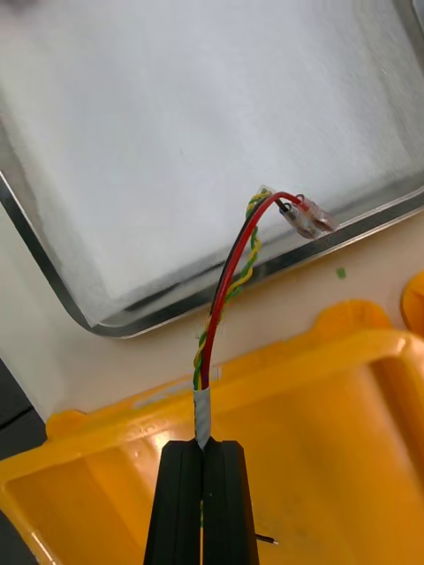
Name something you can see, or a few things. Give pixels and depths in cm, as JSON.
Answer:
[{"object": "metal tray", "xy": [52, 256], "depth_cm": 24.0}]

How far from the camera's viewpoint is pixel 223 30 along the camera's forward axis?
7.80 inches

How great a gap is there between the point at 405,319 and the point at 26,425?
32.2 cm

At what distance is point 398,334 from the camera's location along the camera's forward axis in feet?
0.54

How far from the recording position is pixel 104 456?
0.30 m

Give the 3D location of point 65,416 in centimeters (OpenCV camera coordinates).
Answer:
(-12.0, 11.6, 30.0)

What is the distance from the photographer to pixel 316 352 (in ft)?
0.58

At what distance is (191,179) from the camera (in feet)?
0.73

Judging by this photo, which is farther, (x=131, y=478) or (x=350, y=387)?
(x=131, y=478)

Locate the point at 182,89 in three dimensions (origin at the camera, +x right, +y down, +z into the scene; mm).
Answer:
(-13, -117, 210)

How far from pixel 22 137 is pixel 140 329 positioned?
0.502 feet

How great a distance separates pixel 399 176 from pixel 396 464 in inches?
8.16

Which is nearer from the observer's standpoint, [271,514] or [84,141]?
[84,141]

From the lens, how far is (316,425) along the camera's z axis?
258 millimetres

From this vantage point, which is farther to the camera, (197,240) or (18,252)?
(18,252)

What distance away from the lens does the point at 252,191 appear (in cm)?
21.7

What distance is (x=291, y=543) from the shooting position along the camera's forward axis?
0.29 m

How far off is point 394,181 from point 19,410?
1.121 feet
